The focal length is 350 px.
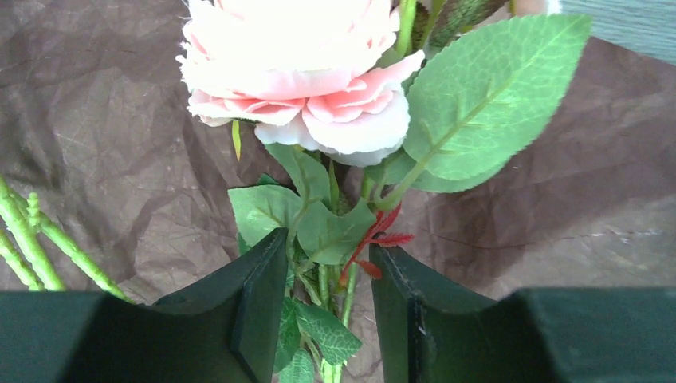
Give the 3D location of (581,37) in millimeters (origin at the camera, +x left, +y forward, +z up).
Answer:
(-63, 87, 40)

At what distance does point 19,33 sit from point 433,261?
174 millimetres

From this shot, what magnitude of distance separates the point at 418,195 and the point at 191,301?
0.321ft

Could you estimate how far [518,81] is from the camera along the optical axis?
9.2 centimetres

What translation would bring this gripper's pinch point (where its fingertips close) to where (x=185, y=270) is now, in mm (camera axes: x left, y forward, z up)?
(62, 2, -15)

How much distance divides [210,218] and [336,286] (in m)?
0.060

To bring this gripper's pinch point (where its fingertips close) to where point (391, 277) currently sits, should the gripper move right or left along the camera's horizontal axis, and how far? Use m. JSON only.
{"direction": "right", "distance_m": 0.018}

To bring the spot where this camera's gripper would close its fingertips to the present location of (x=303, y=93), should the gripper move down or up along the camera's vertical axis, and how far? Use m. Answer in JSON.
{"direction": "up", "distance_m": 0.046}

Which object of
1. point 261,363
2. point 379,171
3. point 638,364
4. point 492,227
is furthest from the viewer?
point 492,227

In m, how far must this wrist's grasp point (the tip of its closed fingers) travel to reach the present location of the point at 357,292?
0.031

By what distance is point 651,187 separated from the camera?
12.4 centimetres

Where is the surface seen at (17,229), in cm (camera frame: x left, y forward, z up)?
(10.9, 11.8, -1.2)

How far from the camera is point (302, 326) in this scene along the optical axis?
0.140 meters

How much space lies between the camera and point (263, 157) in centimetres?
13.8

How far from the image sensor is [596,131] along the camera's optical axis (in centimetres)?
12.3

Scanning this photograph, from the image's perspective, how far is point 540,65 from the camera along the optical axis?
0.090m

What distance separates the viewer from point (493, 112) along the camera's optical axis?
9.6cm

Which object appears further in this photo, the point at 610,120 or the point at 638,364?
the point at 610,120

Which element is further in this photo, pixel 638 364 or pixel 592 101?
pixel 592 101

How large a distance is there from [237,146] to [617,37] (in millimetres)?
170

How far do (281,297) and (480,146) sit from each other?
0.082m

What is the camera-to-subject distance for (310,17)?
0.089 metres

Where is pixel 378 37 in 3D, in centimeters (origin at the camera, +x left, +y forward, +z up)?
(-1.2, 9.3, 4.3)

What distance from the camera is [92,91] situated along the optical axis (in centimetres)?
12.4

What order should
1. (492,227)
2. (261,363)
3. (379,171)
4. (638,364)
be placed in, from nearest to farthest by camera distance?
1. (638,364)
2. (261,363)
3. (379,171)
4. (492,227)

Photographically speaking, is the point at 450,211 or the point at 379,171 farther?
the point at 450,211
